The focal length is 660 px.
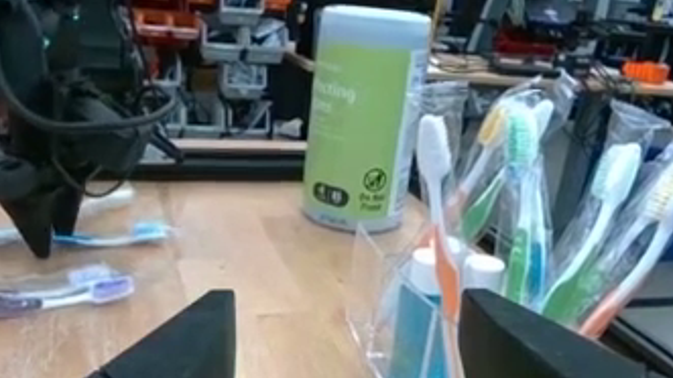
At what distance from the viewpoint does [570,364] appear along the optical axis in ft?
0.261

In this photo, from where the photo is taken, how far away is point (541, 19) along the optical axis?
3.649 meters

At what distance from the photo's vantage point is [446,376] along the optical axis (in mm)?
374

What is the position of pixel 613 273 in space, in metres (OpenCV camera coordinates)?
(0.109, 0.034, 0.271)

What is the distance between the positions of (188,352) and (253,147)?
77.7 centimetres

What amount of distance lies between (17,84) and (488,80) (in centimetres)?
241.4

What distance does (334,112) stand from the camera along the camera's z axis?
2.065ft

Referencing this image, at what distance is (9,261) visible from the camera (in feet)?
1.663

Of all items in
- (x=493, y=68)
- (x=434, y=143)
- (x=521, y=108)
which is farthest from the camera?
(x=493, y=68)

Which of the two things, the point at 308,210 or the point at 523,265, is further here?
the point at 308,210

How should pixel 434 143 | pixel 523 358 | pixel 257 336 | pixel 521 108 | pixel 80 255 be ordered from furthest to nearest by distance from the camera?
pixel 80 255 → pixel 257 336 → pixel 434 143 → pixel 521 108 → pixel 523 358

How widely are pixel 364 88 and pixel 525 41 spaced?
3.246 meters

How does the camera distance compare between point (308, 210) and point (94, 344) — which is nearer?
point (94, 344)

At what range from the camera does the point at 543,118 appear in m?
0.274

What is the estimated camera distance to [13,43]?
40.4 cm

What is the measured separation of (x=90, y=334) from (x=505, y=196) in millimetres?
288

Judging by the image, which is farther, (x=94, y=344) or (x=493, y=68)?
(x=493, y=68)

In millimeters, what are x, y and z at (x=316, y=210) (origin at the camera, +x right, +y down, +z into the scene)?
(-22, 21, 666)

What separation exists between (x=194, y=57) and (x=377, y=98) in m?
1.932

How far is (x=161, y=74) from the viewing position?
2330mm

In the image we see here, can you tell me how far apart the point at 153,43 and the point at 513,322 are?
2.368 m

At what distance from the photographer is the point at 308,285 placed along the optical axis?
0.537m

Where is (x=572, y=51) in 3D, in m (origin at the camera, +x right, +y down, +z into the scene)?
(1.230, -0.720, 3.583)
